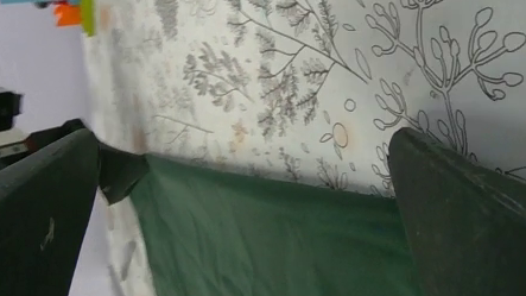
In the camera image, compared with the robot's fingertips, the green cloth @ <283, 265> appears lower.
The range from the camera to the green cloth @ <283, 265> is 23cm.
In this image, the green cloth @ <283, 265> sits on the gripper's right.
